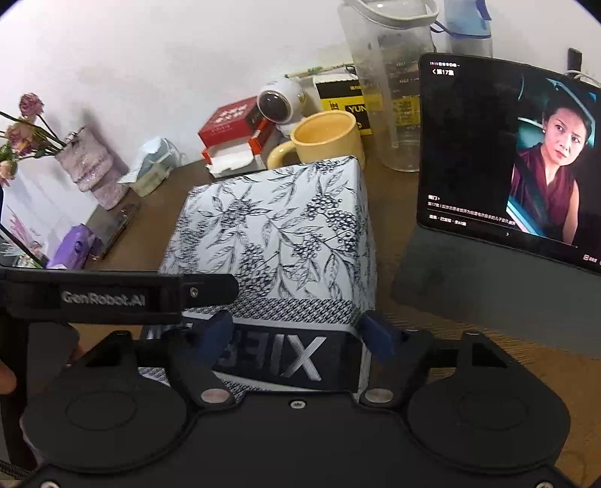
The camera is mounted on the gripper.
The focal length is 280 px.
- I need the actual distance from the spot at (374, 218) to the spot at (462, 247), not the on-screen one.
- about 0.111 m
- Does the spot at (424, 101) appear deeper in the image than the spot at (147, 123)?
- no
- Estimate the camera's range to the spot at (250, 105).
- about 0.450 m
